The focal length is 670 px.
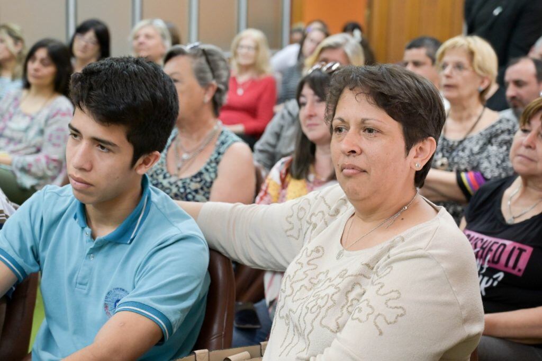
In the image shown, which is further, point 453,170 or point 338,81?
point 453,170

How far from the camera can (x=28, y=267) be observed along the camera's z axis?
5.16 feet

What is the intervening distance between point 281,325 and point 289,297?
0.06m

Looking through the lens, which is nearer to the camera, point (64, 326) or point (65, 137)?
point (64, 326)

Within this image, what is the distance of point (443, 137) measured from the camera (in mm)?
3006

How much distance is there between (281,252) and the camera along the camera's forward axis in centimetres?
163

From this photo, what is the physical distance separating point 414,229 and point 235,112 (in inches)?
153

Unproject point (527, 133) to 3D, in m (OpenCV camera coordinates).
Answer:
(0.78, -0.14, 2.04)

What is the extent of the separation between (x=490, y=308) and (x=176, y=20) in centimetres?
603

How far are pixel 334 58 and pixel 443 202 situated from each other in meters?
1.13

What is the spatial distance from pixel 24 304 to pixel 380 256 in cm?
89

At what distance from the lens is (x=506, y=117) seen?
9.67 feet

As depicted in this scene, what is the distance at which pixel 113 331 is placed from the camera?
134 cm

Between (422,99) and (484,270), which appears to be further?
(484,270)

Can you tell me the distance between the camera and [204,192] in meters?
2.50

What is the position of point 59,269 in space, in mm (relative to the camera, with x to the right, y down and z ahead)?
(-491, 206, 1556)

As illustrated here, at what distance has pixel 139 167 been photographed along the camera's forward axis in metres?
1.56

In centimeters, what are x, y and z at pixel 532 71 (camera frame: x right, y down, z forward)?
(140, -58, 358)

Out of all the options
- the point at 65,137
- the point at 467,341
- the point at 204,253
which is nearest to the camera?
the point at 467,341

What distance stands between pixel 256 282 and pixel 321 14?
277 inches

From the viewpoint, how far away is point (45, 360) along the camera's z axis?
60.0 inches

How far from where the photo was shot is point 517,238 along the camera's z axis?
1952 mm

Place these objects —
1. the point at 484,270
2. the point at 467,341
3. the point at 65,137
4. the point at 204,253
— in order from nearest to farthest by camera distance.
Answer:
the point at 467,341 < the point at 204,253 < the point at 484,270 < the point at 65,137
